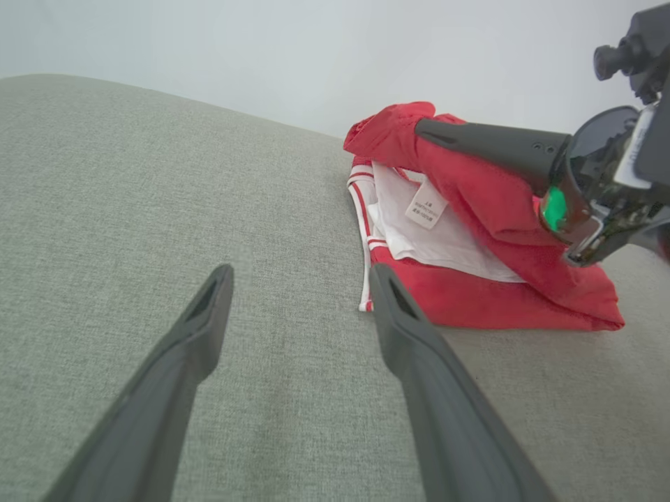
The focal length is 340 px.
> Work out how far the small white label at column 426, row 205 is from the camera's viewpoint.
24.0 centimetres
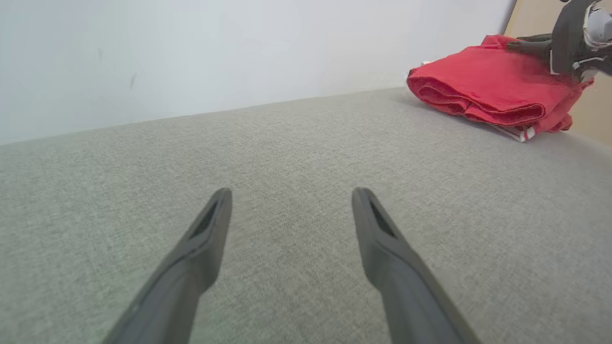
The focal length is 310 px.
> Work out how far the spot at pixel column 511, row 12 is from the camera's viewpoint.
88.1 centimetres
